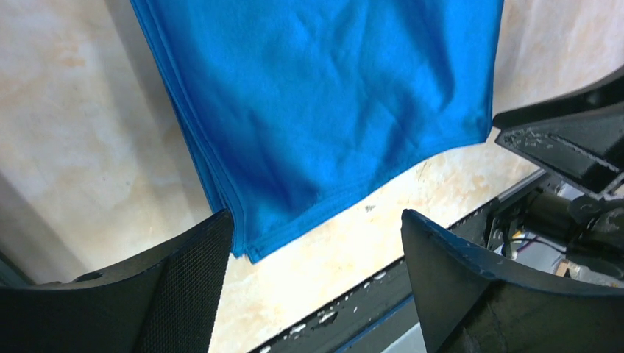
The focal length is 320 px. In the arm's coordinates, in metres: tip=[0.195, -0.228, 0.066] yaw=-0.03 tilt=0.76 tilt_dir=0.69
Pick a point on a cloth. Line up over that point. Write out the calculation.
Cloth: at (328, 90)
Where the gripper would land: (264, 180)
Offset right in the picture: about 0.048 m
Offset up in the picture: about 0.049 m
Picture right, in the arm's axes = (cos(yaw), sin(yaw)) = (cos(-0.03), sin(-0.03)) = (1.000, -0.030)
Picture up, in the arm's axes = (-sin(yaw), cos(yaw)) = (0.030, 1.000)
Move = offset right * picture right + offset up * picture up = 0.048 * (1.000, -0.030) + 0.049 * (0.030, 1.000) = (0.049, 0.048) m
Target = tip + move = (0.195, -0.228) + (0.049, 0.048) = (0.244, -0.180) m
Length of the move = sqrt(0.049^2 + 0.048^2) = 0.069 m
Already lined up (within 0.02 m)? 0.069 >= 0.02, so no
